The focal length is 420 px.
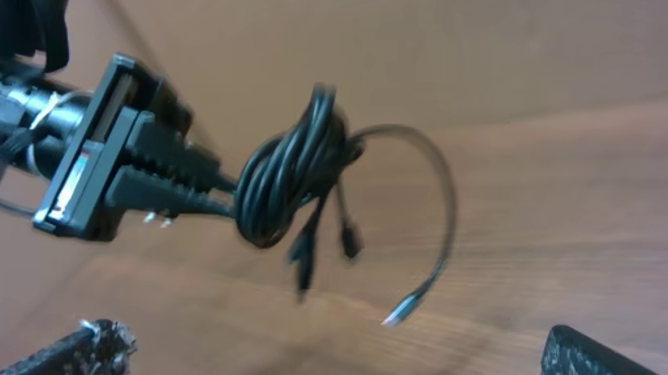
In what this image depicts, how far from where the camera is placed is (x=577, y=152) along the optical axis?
532mm

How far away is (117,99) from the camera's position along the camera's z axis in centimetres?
22.8

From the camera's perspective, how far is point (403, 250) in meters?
0.536

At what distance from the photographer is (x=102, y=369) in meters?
0.084

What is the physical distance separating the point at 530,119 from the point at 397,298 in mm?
360

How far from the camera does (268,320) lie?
0.543 m

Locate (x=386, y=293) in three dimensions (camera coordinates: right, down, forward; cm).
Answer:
(6.1, 12.3, 49.2)

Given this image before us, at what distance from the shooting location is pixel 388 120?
0.782m

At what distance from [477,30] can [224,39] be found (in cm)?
50.2

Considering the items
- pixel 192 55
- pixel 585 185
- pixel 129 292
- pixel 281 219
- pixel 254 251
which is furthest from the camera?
pixel 192 55

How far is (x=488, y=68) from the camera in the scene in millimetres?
624

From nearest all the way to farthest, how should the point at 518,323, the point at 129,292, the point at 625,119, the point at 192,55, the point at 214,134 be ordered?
the point at 518,323, the point at 625,119, the point at 129,292, the point at 192,55, the point at 214,134

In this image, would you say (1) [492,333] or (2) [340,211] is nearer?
(1) [492,333]

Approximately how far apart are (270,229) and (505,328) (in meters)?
0.295

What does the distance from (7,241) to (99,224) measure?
80.1 cm

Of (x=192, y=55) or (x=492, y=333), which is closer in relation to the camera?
(x=492, y=333)

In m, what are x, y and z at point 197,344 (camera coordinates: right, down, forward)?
(-0.183, 0.210, 0.567)

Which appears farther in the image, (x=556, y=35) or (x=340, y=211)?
(x=340, y=211)

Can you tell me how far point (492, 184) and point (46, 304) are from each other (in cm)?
89.7

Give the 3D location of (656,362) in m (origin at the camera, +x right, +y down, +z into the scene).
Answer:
(0.247, 0.134, 0.316)

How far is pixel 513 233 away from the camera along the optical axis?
47.7 centimetres

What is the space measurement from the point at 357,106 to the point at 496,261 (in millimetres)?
432

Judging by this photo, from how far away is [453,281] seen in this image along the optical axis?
1.515ft
